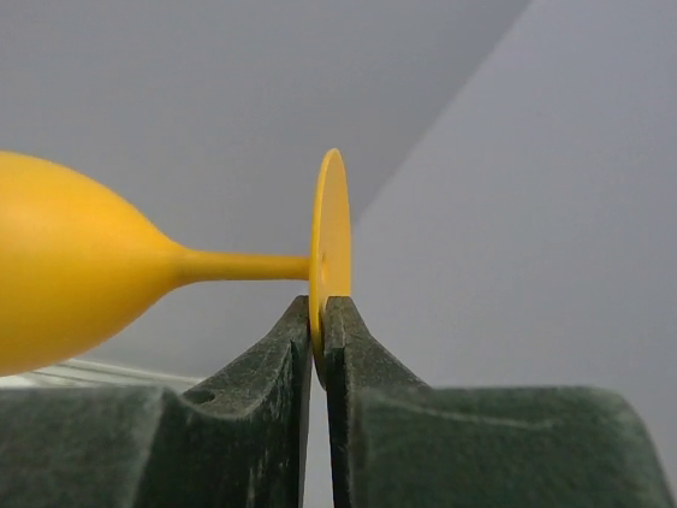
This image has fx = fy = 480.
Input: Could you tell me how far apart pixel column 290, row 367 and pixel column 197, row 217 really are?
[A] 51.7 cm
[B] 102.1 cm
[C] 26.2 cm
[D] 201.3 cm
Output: [A]
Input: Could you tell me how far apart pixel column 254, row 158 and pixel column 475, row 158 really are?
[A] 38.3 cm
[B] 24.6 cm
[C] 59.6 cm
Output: [B]
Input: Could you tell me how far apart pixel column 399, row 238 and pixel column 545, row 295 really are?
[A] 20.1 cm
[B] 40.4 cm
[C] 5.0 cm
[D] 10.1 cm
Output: [A]
